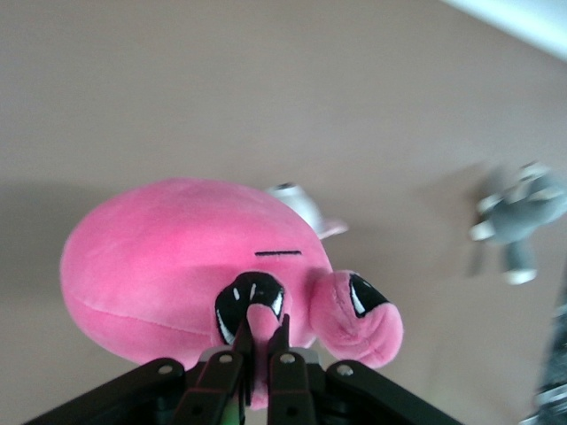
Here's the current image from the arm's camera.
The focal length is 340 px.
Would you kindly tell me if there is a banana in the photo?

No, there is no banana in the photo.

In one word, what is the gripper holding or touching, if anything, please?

Plush

Need the closer of the toy at <159, 266> and the surface at <545, 220> to the camera. Answer in a sentence.

Comparing the toy at <159, 266> with the surface at <545, 220>, the nearer to the camera is the toy at <159, 266>.

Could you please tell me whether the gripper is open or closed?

The gripper is mostly closed, with its fingertips close together.

Along the camera's viewing axis, how much farther is the surface at <142, 134> than the surface at <309, 343>? Answer in a sentence.

Taking the surface at <309, 343> as the reference, the surface at <142, 134> is farther away by 0.294 m.

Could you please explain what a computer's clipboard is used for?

A clipboard temporarily stores copied or cut data so that it can be pasted elsewhere.

